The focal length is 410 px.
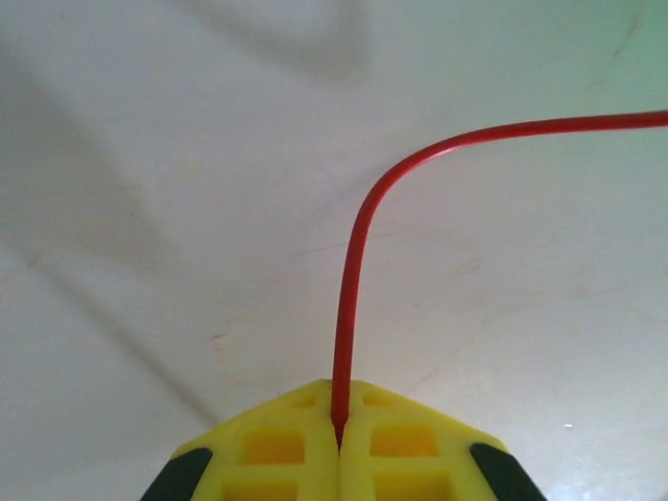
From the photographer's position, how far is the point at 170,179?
0.09m

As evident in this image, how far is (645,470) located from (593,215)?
0.09 m

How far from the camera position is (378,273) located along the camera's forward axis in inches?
4.20

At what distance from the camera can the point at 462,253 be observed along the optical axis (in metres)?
0.11

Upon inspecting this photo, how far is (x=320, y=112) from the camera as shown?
9.8 cm

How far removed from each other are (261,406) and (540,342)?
8.7 centimetres

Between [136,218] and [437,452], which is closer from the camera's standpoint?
[437,452]

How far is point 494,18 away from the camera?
10.5cm

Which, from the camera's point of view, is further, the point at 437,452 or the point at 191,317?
the point at 191,317

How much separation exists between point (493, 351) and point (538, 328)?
1.6cm

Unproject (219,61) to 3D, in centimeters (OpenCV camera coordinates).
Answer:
(-2.6, -4.2, 9.1)

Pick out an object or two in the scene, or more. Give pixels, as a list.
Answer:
- red cable [360, 240]

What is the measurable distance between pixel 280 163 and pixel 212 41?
30 mm

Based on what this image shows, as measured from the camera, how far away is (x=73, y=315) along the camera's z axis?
0.09m

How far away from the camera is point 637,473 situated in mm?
139

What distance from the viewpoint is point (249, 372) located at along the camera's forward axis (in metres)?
0.10

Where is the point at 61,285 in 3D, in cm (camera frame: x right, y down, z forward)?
(-6.0, 0.8, 8.9)
